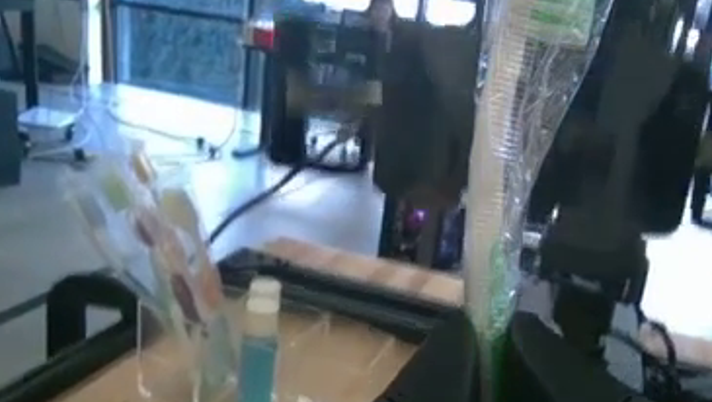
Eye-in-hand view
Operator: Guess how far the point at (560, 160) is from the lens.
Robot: 21.0 centimeters.
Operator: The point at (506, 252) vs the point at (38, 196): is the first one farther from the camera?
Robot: No.
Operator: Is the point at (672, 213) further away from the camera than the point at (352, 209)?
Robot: No.
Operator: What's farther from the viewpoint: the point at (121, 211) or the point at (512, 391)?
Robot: The point at (121, 211).
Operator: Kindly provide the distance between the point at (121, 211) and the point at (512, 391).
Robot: 36.4 centimeters.
